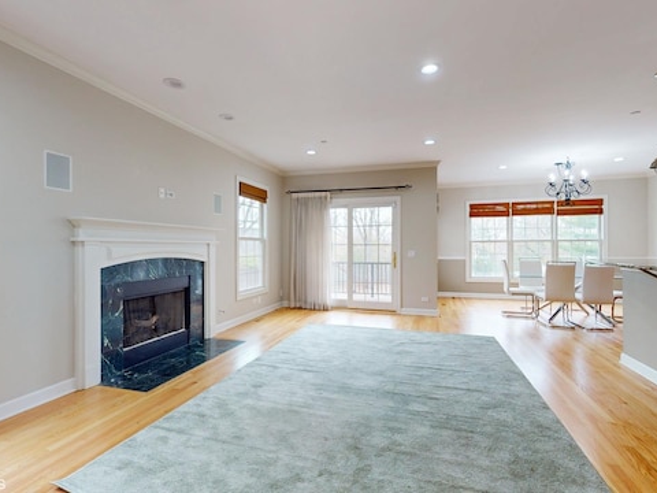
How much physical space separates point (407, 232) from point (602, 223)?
182 inches

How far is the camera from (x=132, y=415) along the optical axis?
249 cm

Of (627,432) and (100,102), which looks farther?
(100,102)

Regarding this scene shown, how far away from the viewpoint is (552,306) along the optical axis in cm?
670

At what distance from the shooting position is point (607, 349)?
3980mm

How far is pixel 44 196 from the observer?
271cm

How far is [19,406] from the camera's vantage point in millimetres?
2549

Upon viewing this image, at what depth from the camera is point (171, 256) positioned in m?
3.92

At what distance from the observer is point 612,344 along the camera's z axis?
13.7 ft

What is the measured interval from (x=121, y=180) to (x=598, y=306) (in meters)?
7.05

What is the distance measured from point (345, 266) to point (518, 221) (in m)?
4.27

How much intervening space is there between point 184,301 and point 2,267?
197 centimetres

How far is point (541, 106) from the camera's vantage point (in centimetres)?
356

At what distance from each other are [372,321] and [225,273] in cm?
242

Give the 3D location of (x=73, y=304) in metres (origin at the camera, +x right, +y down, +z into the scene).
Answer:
(-2.16, 0.49, 2.93)

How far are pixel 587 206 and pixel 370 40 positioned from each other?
7.21 meters

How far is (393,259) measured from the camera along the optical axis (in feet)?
20.5

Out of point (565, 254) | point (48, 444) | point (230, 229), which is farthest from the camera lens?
point (565, 254)

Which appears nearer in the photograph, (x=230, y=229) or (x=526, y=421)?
(x=526, y=421)

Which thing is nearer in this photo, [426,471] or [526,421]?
[426,471]

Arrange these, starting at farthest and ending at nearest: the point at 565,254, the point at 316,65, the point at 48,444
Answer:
the point at 565,254 > the point at 316,65 > the point at 48,444

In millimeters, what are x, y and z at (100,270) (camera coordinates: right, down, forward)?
(-2031, 215, 3081)

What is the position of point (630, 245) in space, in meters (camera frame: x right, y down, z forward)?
(6.38, -0.01, 7.11)
